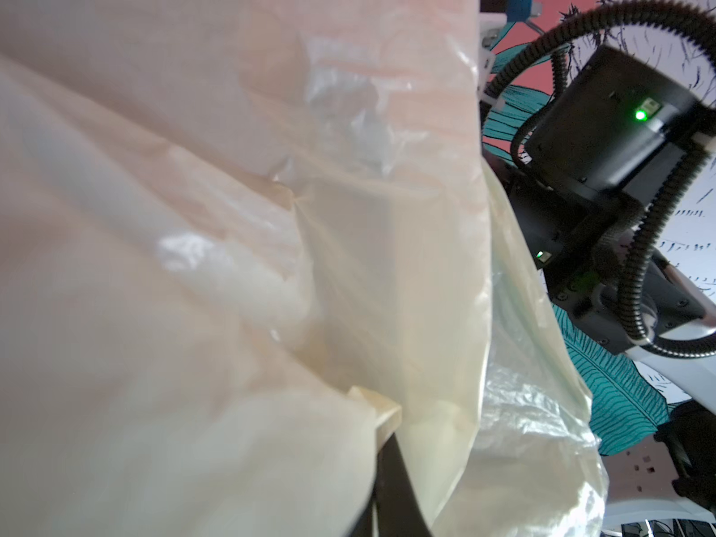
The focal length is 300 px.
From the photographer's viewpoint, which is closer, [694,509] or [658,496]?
[694,509]

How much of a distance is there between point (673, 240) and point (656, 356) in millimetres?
516

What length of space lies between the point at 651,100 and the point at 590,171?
33mm

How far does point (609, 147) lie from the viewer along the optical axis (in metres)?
0.135

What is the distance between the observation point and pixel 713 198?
471 millimetres

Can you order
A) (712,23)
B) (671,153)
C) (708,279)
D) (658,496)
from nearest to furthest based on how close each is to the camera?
(712,23), (671,153), (658,496), (708,279)

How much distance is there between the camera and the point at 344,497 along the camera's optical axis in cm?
6.6

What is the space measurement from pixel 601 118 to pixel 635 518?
405mm

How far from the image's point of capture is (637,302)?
0.490 ft

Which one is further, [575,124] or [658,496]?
[658,496]

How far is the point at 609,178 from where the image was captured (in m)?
0.141

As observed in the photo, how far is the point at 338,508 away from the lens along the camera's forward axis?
63mm

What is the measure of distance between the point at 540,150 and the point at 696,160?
63 mm

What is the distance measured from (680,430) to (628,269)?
273 mm

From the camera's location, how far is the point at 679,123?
0.124 meters

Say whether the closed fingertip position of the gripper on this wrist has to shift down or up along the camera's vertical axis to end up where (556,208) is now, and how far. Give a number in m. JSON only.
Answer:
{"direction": "up", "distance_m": 0.080}

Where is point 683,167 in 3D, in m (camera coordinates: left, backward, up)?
(-0.146, -0.126, 0.042)

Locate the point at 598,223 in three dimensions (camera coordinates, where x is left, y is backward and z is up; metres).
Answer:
(-0.130, -0.155, 0.023)

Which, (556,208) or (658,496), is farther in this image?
(658,496)

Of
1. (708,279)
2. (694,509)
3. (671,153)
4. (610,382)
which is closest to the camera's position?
(671,153)

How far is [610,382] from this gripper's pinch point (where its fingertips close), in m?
0.791

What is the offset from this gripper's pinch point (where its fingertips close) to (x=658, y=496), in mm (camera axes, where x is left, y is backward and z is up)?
(-288, -187, -160)

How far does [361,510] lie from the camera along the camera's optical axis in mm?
63

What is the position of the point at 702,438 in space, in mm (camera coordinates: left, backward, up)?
(-317, -264, -146)

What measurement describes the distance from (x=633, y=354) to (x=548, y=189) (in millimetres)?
114

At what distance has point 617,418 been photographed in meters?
0.654
